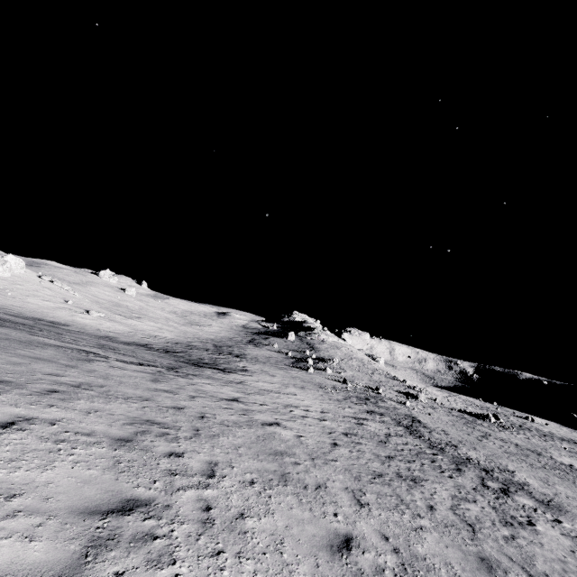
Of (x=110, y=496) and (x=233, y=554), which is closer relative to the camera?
(x=233, y=554)

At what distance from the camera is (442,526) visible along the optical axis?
8.12 m

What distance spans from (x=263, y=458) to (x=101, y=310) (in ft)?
161

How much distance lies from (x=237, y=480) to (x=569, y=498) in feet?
68.2

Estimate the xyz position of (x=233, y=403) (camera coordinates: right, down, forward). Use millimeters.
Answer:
(-2772, 5746, 14422)

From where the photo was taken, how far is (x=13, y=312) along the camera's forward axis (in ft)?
91.8

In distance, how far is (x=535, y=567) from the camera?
7.54 metres

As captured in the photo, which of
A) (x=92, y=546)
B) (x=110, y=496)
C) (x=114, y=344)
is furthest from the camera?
(x=114, y=344)

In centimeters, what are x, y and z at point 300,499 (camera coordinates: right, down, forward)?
(29, 505, 692)

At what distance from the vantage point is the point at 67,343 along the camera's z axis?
52.1 feet

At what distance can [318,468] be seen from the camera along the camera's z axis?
9.38m

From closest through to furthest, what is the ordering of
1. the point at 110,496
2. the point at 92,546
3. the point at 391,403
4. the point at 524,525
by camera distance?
1. the point at 92,546
2. the point at 110,496
3. the point at 524,525
4. the point at 391,403

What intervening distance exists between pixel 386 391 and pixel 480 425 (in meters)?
14.1

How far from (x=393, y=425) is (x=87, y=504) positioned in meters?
23.7

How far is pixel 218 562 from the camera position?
412 centimetres

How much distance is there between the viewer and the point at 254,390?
808 inches

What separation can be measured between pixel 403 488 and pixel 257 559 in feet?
26.0

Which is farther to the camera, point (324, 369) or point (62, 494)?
point (324, 369)

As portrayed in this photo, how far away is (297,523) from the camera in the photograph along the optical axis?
5844 mm

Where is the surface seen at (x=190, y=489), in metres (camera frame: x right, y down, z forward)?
(-1.93, 3.97, 5.68)

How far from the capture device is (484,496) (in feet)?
40.3

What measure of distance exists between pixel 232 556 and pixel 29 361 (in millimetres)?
10194

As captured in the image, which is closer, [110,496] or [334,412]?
[110,496]
